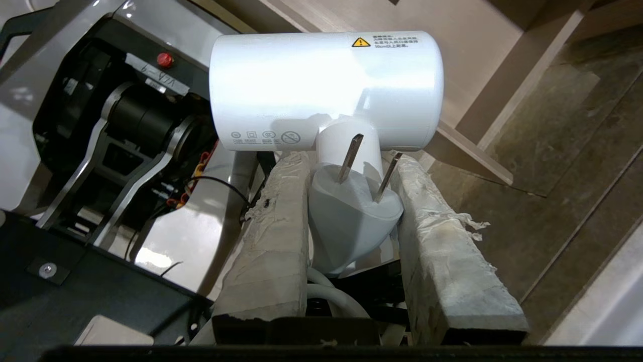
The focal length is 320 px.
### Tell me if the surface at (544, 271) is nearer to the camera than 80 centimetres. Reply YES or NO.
YES

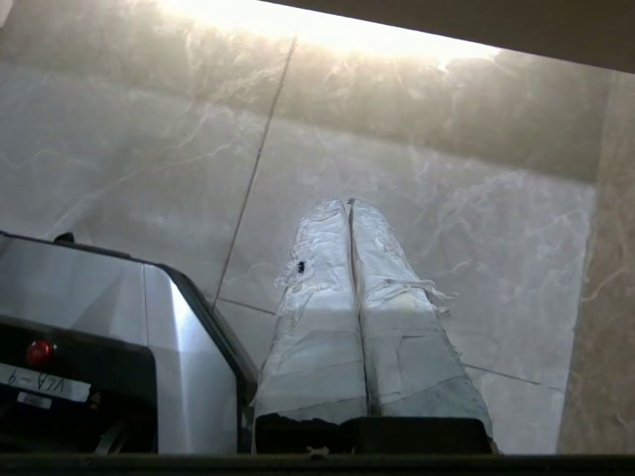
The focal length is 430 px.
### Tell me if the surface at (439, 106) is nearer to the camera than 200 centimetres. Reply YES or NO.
YES

